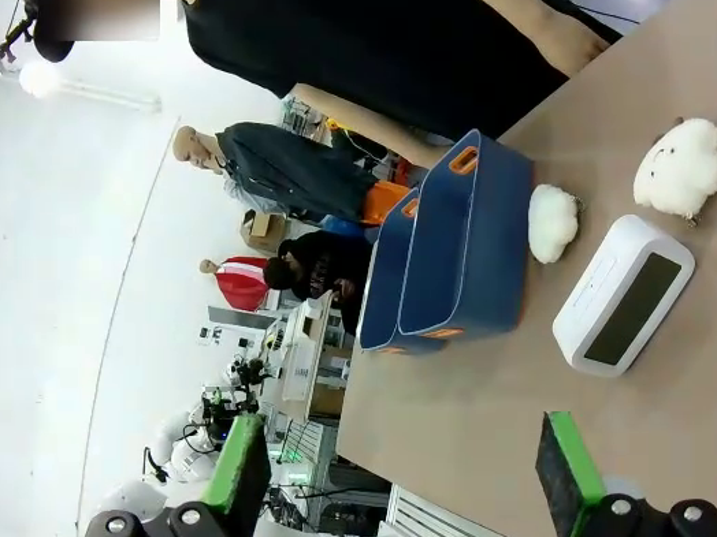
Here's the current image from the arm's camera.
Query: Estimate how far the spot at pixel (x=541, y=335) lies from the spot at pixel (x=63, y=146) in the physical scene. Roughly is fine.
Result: about 18 ft
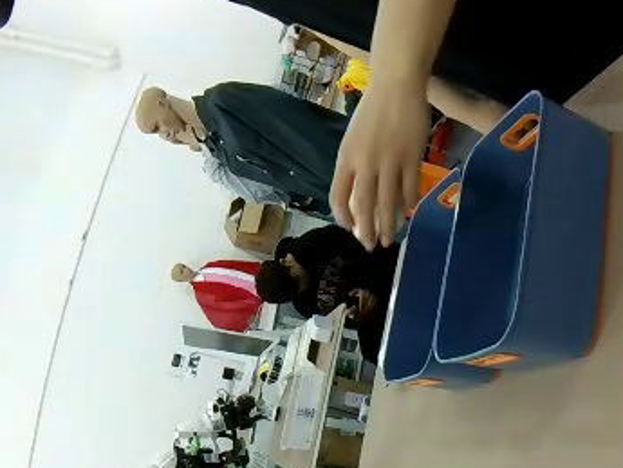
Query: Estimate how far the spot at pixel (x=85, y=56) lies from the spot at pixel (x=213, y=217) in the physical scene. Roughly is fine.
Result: about 6 ft
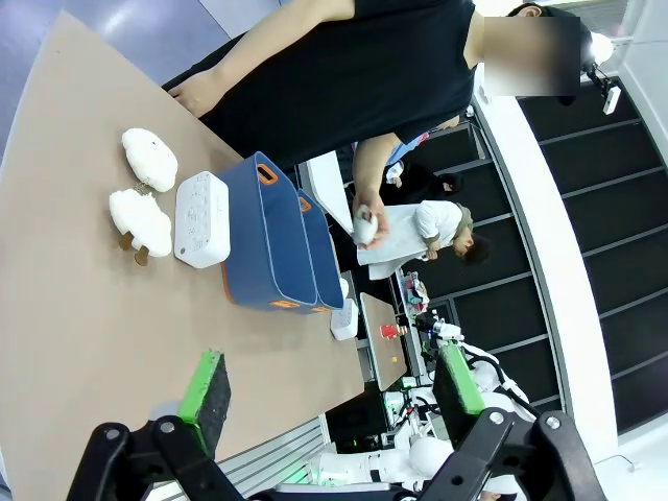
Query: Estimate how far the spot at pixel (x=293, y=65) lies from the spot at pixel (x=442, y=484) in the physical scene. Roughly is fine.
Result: about 3 ft
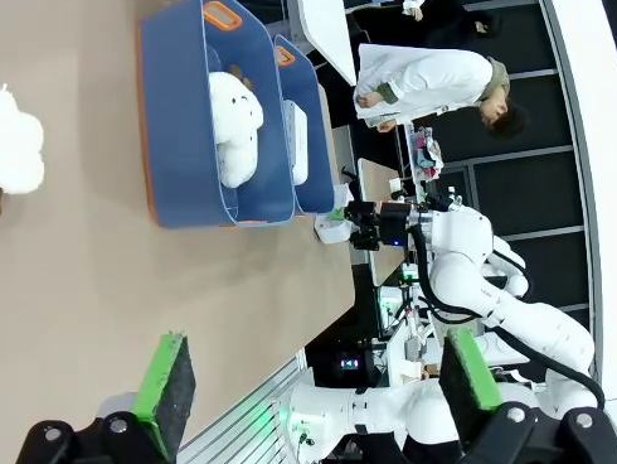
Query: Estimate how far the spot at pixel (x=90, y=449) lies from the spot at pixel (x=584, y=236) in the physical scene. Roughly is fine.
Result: about 16 ft
